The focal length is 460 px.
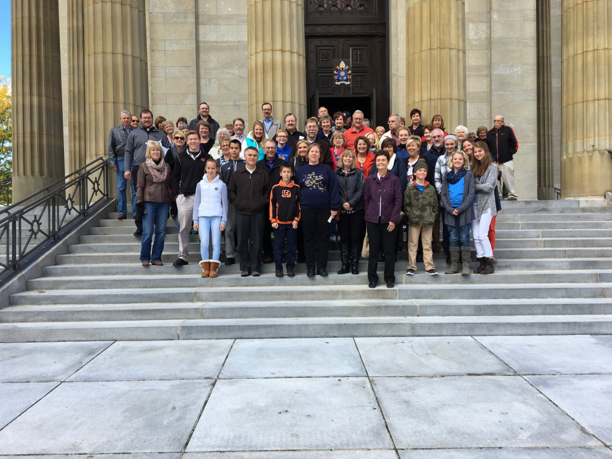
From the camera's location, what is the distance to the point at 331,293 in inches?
282

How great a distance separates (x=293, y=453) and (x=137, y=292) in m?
4.74

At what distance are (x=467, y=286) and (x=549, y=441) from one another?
4.03 metres

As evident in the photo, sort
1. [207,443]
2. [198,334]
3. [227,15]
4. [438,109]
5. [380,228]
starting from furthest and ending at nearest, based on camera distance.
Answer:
[227,15] > [438,109] > [380,228] > [198,334] > [207,443]

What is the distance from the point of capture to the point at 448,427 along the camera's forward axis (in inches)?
143

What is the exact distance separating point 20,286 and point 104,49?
24.1 ft

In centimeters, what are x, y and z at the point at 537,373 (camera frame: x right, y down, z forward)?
(243, 151, 482)

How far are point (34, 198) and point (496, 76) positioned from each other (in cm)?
1709

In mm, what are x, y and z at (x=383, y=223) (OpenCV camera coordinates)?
(1225, -99, 7270)

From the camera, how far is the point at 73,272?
314 inches

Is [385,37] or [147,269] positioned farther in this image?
[385,37]

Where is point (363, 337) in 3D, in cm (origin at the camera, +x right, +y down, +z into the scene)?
(77, 147, 620)

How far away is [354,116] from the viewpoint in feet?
30.0

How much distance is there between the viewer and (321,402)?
162 inches

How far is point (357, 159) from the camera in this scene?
8.32 meters

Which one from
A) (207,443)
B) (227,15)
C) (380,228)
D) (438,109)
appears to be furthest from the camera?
(227,15)

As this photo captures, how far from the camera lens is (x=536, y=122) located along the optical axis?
17.8 metres

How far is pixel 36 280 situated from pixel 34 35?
506 inches

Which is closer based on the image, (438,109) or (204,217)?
(204,217)

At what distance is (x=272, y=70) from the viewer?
37.0 feet

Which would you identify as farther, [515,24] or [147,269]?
[515,24]

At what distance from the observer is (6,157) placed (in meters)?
43.0

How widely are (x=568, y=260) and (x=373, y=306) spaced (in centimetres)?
405
